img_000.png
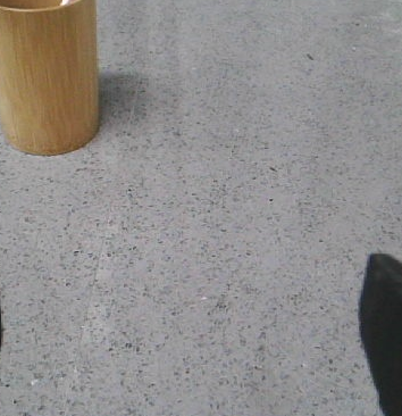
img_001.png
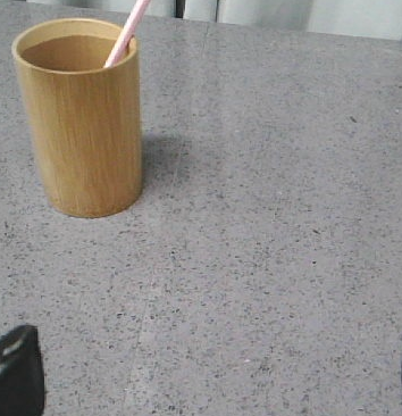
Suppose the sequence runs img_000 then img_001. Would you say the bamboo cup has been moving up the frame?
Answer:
no
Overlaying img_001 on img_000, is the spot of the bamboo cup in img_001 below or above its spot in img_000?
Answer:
below
